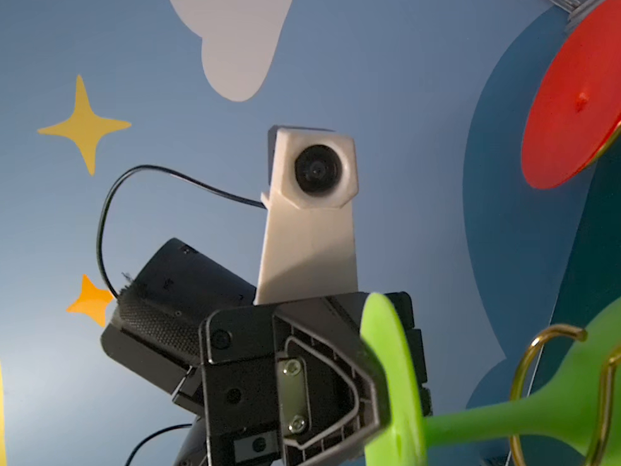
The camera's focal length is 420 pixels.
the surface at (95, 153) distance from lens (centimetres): 65
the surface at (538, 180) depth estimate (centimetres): 17
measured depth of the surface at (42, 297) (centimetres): 65
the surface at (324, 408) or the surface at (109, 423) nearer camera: surface at (324, 408)
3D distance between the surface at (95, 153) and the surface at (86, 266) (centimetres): 14
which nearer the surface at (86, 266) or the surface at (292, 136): surface at (292, 136)
